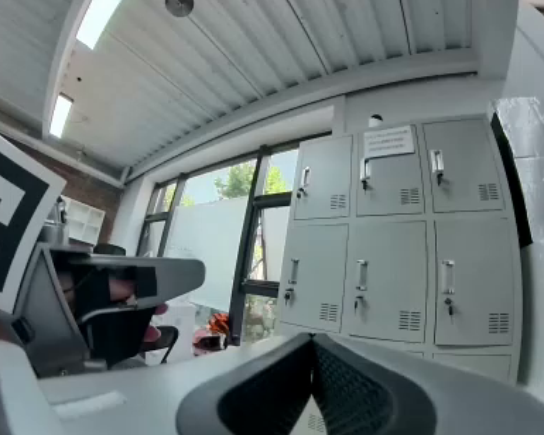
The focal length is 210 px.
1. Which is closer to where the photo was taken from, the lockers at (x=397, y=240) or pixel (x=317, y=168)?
The lockers at (x=397, y=240), I think.
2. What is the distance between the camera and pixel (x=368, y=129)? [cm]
The depth is 88.4 centimetres.
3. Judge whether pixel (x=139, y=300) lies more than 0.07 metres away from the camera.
yep
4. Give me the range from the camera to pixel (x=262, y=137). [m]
2.273 metres from the camera.
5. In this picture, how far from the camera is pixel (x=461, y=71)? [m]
I'd estimate 1.030 metres.
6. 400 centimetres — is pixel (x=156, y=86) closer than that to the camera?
yep
